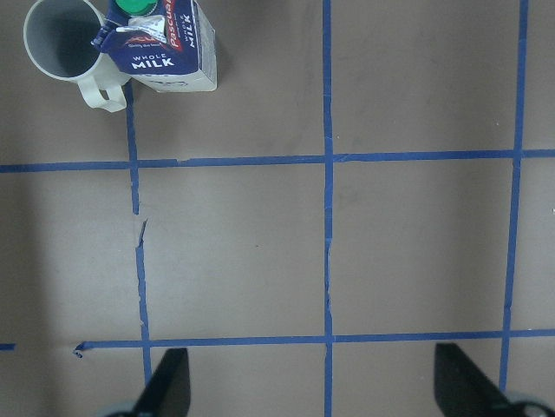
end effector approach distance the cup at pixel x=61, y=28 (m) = 0.296
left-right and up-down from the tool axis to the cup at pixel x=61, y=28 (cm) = 24.7 to the left / 22.0 up
